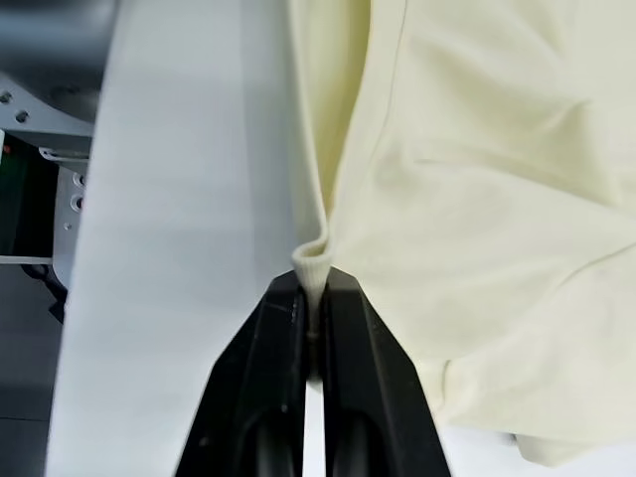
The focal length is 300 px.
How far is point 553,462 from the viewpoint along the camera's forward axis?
17.5 centimetres

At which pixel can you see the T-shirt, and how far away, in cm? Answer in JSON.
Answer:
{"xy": [478, 198], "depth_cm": 13.6}

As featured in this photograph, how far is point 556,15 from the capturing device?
16.3 centimetres

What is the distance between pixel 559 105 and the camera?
0.16 metres

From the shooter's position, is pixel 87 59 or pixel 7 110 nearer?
pixel 87 59

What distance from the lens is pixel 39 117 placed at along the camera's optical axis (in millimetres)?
230

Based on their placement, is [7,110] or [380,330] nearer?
[380,330]

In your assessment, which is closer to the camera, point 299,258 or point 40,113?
point 299,258

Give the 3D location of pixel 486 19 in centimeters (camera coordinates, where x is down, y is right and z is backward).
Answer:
(-12.0, 8.6, -15.2)

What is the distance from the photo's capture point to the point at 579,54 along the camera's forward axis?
16.8 centimetres

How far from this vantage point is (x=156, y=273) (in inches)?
5.23

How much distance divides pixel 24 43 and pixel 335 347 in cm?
20.3

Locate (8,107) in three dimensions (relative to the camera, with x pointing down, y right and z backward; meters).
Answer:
(-0.115, -0.240, -0.229)

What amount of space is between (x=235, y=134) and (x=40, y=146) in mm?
249

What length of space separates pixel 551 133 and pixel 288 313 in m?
0.18

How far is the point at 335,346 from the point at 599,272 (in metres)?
0.19

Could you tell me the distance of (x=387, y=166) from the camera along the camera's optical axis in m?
0.12

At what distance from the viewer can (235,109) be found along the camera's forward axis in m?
0.14
